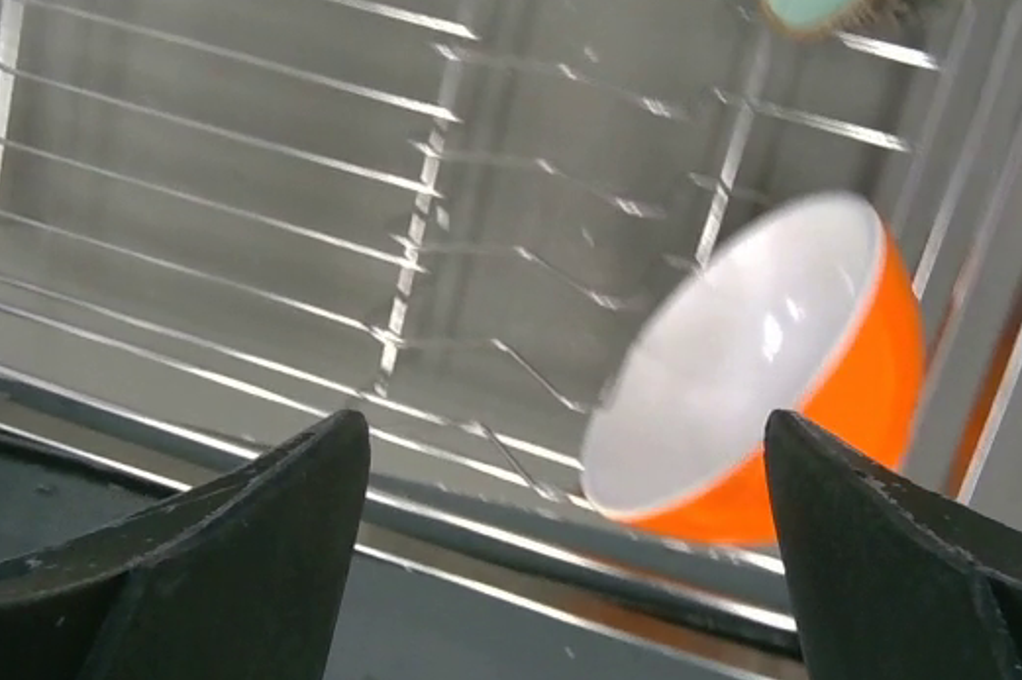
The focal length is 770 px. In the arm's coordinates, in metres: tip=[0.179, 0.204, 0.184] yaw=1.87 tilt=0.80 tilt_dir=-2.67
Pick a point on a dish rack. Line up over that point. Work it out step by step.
Dish rack: at (373, 130)
Going straight down, the gripper lands at: (632, 347)
Gap right in the picture: about -0.114 m
Gap up in the picture: about 0.083 m
Picture right, in the arm's axes = (cos(yaw), sin(yaw)) = (cos(1.87), sin(1.87)) = (-0.295, 0.956)
Picture up, in the arm's axes = (-sin(yaw), cos(yaw)) = (-0.956, -0.295)
Move = gap right * picture right + gap up * picture up = -0.114 * (-0.295, 0.956) + 0.083 * (-0.956, -0.295) = (-0.046, -0.133) m
New position = tip + move = (0.179, 0.204) + (-0.046, -0.133) = (0.133, 0.071) m
Length of the move = sqrt((-0.046)^2 + (-0.133)^2) = 0.141 m
Lined up to begin with (within 0.02 m)? 0.141 >= 0.02, so no
